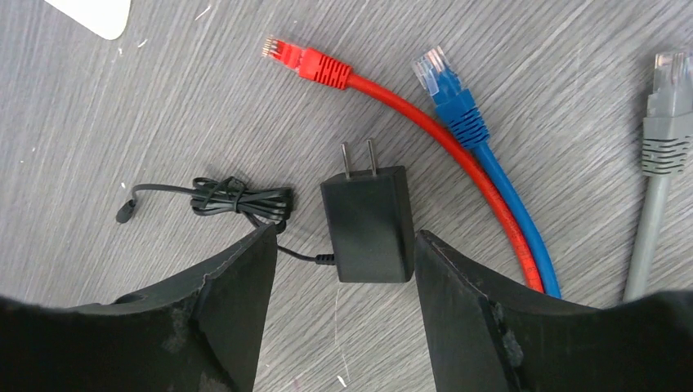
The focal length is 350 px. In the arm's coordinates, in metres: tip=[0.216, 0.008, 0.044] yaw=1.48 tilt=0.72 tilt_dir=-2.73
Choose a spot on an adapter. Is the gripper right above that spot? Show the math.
Adapter: pixel (364, 193)
Where the gripper would land: (350, 229)
Offset right in the picture ≈ 0.006 m
Offset up in the picture ≈ 0.018 m
Picture right, in the arm's axes = (cos(yaw), sin(yaw)) = (cos(1.48), sin(1.48)) = (0.091, 0.996)
Picture up, in the arm's axes = (-sin(yaw), cos(yaw)) = (-0.996, 0.091)
Move = offset right · picture right + offset up · picture up = 0.006 · (0.091, 0.996) + 0.018 · (-0.996, 0.091) = (-0.017, 0.008) m
New position = tip + move = (0.216, 0.008) + (-0.017, 0.008) = (0.199, 0.016) m
Length of the move = √((-0.017)² + 0.008²) = 0.019 m
Lined up (within 0.02 m)? 0.019 < 0.02, so yes
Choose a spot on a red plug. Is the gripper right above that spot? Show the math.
Red plug: pixel (321, 69)
Where the gripper would land: (350, 229)
Offset right in the picture ≈ -0.018 m
Offset up in the picture ≈ 0.070 m
Picture right, in the arm's axes = (cos(yaw), sin(yaw)) = (cos(1.48), sin(1.48)) = (0.091, 0.996)
Picture up, in the arm's axes = (-sin(yaw), cos(yaw)) = (-0.996, 0.091)
Move = offset right · picture right + offset up · picture up = -0.018 · (0.091, 0.996) + 0.070 · (-0.996, 0.091) = (-0.071, -0.012) m
New position = tip + move = (0.216, 0.008) + (-0.071, -0.012) = (0.145, -0.004) m
Length of the move = √((-0.071)² + (-0.012)²) = 0.072 m
Lined up (within 0.02 m)? 0.072 ≥ 0.02, so no
